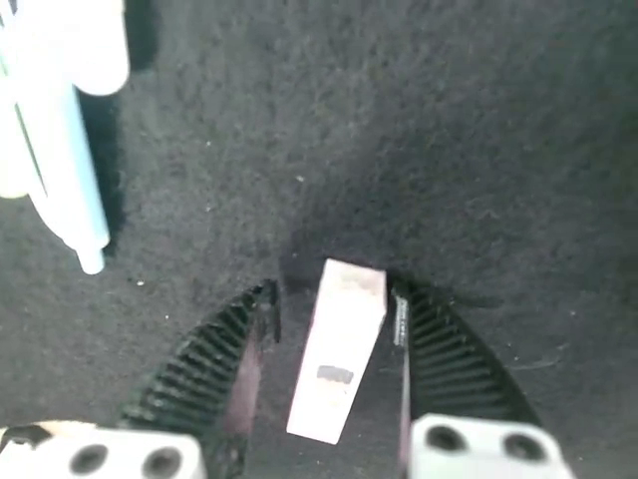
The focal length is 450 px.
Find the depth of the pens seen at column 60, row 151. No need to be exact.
Relative to the camera, the pens seen at column 60, row 151 sits at a depth of 4 inches.
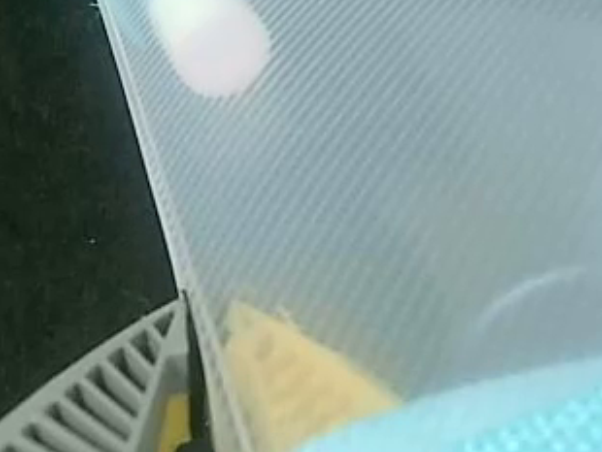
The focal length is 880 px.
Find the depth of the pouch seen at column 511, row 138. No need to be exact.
Relative to the camera, the pouch seen at column 511, row 138 sits at a depth of 8 inches.
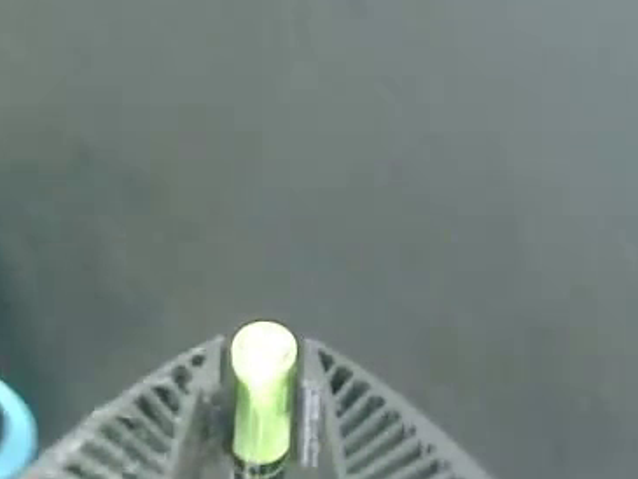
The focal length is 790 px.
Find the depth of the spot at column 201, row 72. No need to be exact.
Relative to the camera, the spot at column 201, row 72 sits at a depth of 16 inches.
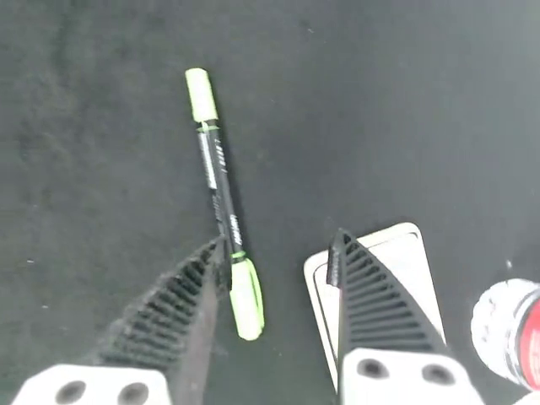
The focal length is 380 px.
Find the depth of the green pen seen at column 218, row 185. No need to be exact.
Relative to the camera, the green pen seen at column 218, row 185 sits at a depth of 8 inches.
